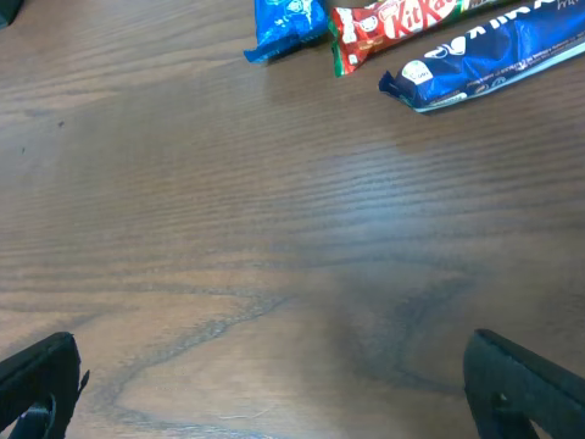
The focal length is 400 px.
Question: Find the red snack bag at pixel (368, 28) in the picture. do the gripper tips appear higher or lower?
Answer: Lower.

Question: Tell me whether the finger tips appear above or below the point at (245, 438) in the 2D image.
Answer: Above.

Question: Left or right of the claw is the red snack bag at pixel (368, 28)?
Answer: Right.

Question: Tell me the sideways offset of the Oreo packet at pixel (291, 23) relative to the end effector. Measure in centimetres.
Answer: 1.5 centimetres right.

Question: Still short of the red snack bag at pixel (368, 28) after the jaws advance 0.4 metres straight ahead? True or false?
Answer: False.

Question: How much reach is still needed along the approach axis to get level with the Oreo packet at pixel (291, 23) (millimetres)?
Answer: ~197 millimetres.

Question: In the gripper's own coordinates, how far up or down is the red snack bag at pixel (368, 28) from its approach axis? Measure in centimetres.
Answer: 7.6 centimetres up.

